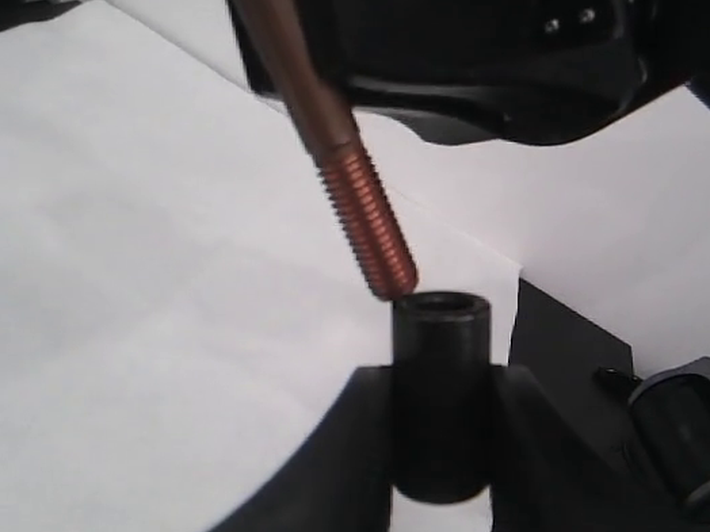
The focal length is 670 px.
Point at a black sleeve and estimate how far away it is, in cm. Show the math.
Pixel: (441, 394)
Edges: (441, 291), (443, 504)
Apparent span = √((443 − 441)² + (504 − 291)²) = 213 px
Actual span ≈ 3.5 cm
Depth = focal length × actual span / apparent span = 670 × 3.5 / 213 = 11.0 cm
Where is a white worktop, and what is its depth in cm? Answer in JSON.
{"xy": [148, 280], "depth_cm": 52.4}
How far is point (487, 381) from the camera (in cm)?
11.0
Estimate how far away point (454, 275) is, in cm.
75.4
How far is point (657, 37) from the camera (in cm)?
16.3
